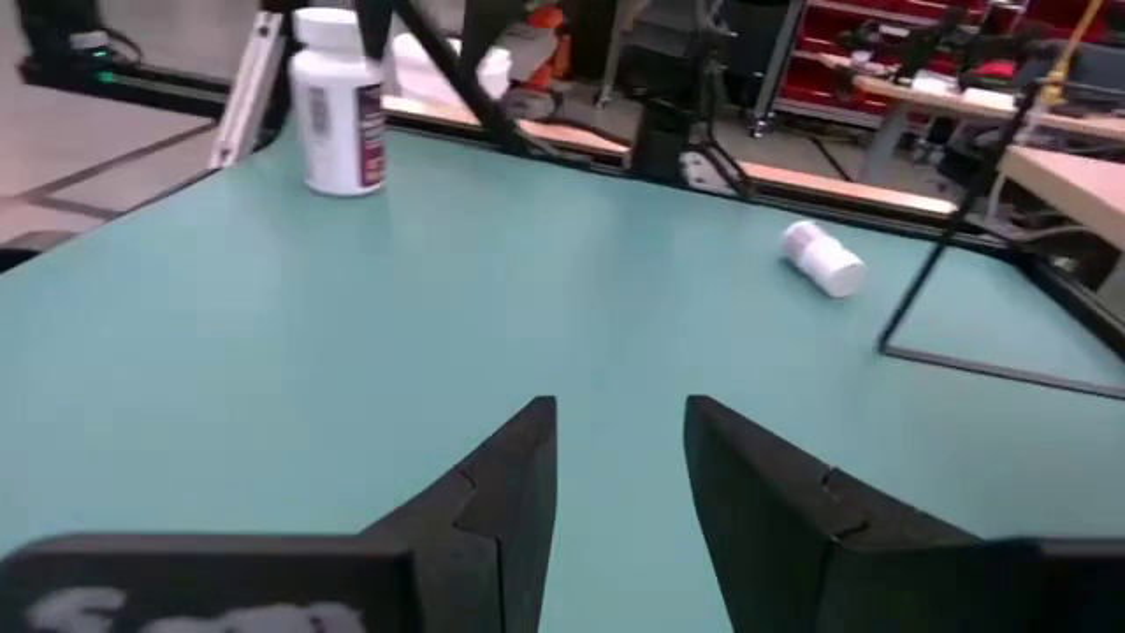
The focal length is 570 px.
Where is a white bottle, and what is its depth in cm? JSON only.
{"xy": [334, 72], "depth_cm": 40.7}
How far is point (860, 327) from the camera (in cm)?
41.0
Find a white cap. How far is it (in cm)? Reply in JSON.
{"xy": [326, 27], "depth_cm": 39.6}
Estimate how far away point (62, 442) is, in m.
0.234
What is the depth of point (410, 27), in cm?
49.6
